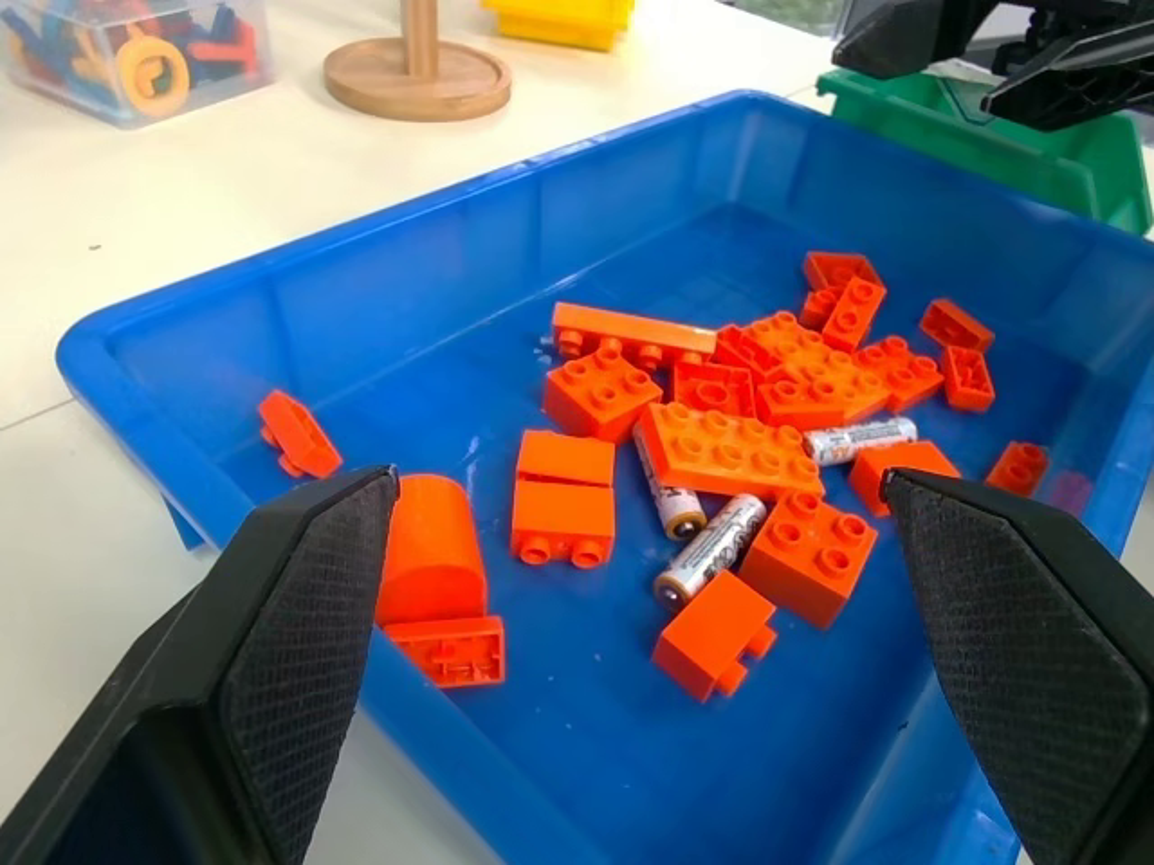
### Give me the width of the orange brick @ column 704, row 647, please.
roughly 1.9 cm

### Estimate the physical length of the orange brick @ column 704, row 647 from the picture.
roughly 3.3 cm

